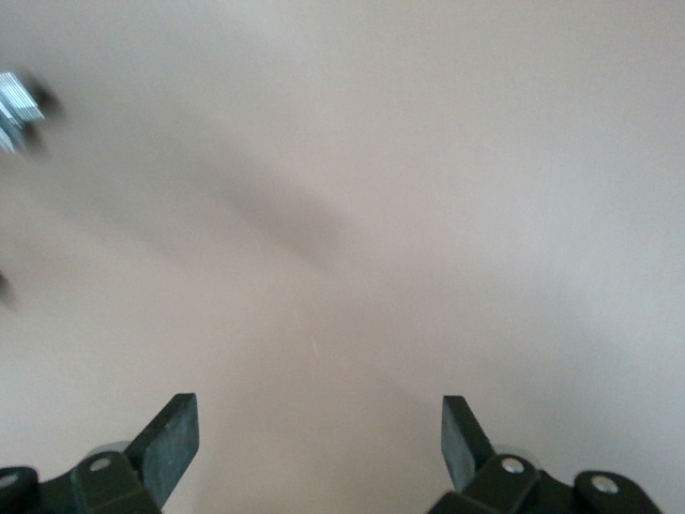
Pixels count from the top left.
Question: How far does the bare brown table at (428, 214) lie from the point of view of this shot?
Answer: 27.1cm

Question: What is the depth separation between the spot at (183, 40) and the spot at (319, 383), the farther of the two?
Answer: 6.2cm

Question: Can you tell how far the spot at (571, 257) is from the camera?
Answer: 27.2cm

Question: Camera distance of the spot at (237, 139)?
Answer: 26.6cm

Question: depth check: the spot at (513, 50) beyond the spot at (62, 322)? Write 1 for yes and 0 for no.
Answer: 0

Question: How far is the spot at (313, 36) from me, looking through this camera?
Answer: 24.6cm

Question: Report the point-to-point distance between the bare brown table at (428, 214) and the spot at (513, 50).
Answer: 10.7cm

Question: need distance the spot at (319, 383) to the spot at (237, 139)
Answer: 18.4cm

